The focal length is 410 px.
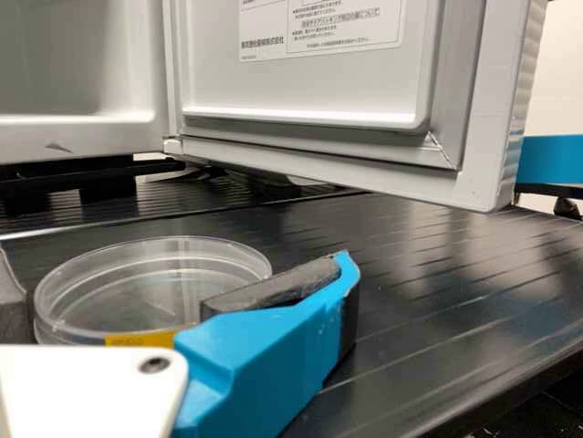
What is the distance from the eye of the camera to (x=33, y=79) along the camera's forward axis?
1.852 feet

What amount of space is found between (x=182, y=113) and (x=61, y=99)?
246 millimetres

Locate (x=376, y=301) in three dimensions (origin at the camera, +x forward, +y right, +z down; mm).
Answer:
(200, 41, 40)

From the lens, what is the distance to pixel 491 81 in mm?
200

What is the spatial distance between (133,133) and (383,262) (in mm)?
303

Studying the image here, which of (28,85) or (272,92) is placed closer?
(272,92)

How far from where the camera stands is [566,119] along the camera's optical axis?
83.1 centimetres

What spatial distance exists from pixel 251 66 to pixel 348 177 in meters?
0.13

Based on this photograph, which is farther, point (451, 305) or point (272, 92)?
point (272, 92)

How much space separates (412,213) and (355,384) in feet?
0.80

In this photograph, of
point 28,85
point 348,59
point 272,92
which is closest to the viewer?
point 348,59

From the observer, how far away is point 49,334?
0.14 m

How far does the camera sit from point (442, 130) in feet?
0.72

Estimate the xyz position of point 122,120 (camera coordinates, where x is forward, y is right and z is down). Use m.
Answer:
(0.414, -0.170, -0.099)

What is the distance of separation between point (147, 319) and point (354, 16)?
206 millimetres

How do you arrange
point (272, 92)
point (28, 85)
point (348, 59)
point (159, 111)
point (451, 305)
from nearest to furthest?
point (451, 305) → point (348, 59) → point (272, 92) → point (159, 111) → point (28, 85)

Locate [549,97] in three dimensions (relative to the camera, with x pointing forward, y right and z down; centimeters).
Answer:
(84.8, 53.0, -25.0)

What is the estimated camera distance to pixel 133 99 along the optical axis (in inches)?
17.97

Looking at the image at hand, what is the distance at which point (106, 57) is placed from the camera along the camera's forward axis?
1.545 ft

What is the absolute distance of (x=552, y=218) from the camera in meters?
0.36

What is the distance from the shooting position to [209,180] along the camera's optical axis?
51.6 cm

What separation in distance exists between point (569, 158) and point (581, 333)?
0.432 feet

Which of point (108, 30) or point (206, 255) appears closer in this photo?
point (206, 255)
